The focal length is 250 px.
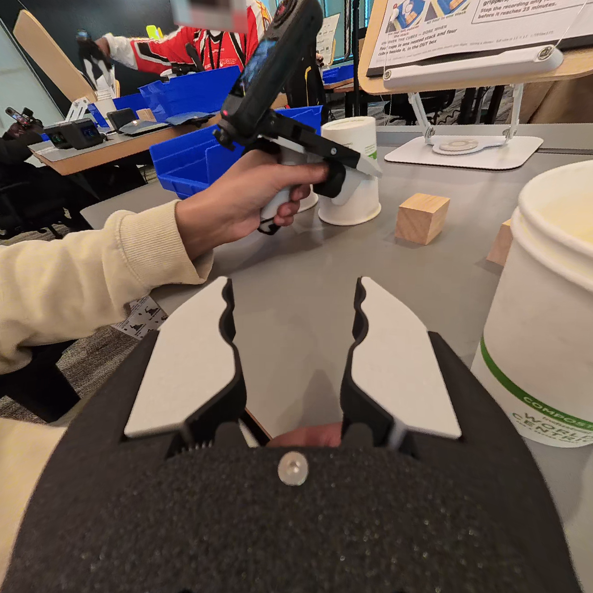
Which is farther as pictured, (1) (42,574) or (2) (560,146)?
(2) (560,146)

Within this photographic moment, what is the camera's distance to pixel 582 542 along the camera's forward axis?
0.349ft

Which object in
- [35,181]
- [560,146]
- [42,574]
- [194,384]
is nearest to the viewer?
[42,574]

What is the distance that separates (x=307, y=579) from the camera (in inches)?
1.46

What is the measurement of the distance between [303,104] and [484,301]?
167.5 cm

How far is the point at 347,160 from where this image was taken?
0.259 m

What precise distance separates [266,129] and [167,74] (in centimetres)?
121.5

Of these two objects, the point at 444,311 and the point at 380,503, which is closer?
the point at 380,503

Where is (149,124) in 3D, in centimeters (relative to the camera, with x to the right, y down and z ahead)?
(-43.9, -51.1, 74.0)

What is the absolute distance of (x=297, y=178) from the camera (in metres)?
0.256

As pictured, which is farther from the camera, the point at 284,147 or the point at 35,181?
the point at 35,181

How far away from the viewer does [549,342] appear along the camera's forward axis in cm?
9.3

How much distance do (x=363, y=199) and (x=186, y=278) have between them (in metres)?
0.237

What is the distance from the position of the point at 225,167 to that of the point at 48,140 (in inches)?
61.07

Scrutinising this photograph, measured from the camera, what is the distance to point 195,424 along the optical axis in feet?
0.203

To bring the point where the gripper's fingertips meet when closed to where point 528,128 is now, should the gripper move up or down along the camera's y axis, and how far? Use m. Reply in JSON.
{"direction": "up", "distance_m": 0.324}

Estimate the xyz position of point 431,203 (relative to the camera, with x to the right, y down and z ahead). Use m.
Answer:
(0.145, -0.100, 0.266)

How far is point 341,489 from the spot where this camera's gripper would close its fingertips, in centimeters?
10.8

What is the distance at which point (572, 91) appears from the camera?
95.1 centimetres

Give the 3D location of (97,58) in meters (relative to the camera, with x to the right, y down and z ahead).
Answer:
(-0.890, -1.064, 1.111)

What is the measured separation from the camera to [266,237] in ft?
1.155

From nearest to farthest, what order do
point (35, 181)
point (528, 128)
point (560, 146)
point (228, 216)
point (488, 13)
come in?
point (228, 216)
point (488, 13)
point (560, 146)
point (528, 128)
point (35, 181)

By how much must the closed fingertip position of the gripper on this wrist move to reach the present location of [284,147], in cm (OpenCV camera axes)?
(-1.2, -14.8, 12.0)

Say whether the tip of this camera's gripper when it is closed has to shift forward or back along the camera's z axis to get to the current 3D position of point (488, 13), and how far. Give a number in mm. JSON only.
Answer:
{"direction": "forward", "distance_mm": 167}

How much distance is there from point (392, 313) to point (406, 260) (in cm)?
18.9

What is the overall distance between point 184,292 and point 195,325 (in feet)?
0.728

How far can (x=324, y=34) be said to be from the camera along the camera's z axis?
112.52 inches
